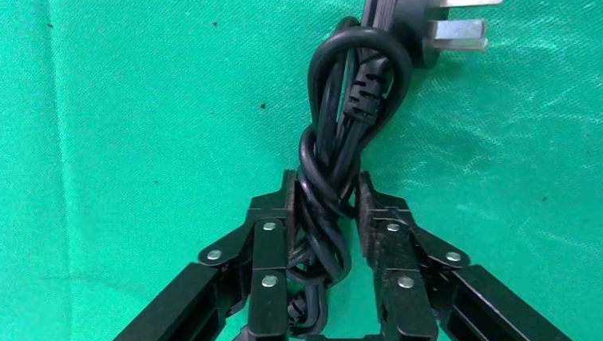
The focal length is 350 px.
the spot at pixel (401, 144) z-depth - 0.171 m
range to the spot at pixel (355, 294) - 0.201 m
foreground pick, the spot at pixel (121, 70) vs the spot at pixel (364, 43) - the spot at pixel (364, 43)
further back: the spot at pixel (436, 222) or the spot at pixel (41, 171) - the spot at pixel (41, 171)
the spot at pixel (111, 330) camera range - 0.267 m
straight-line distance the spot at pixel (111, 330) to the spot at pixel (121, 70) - 0.199 m
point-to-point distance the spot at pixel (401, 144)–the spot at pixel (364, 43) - 0.062 m
